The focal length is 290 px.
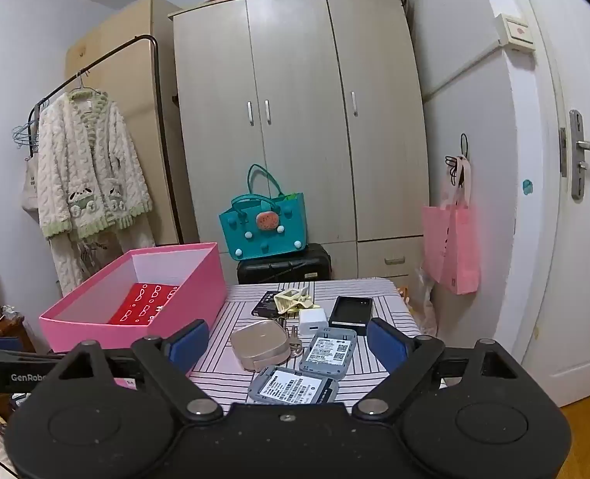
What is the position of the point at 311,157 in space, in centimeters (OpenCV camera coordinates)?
(6.9, -34.5, 118.5)

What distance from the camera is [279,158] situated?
1.190 meters

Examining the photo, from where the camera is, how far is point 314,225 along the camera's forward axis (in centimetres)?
126.8

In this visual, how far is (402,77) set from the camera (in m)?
1.066

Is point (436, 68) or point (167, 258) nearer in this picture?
point (167, 258)

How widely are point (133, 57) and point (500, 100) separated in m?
1.617

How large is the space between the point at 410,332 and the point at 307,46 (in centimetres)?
117.7

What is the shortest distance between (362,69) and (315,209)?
2.184 feet

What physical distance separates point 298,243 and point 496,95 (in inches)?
33.91

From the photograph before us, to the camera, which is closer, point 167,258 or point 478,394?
point 478,394

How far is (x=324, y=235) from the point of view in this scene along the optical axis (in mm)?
1280

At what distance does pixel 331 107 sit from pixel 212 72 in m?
0.544

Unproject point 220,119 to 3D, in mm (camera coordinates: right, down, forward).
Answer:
(-315, -525, 1146)

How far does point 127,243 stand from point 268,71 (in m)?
1.072

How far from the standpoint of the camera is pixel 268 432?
4.8 centimetres

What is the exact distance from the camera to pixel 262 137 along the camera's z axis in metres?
1.167

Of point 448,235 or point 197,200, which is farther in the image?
point 197,200

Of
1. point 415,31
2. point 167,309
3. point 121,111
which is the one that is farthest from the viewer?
point 121,111

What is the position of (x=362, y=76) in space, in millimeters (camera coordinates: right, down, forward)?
(292, -705, 1076)

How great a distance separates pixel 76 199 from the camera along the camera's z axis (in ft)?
3.003

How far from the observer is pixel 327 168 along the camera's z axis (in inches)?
47.12

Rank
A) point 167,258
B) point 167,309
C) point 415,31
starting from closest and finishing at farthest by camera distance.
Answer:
1. point 167,309
2. point 167,258
3. point 415,31

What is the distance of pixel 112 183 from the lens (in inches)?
43.80
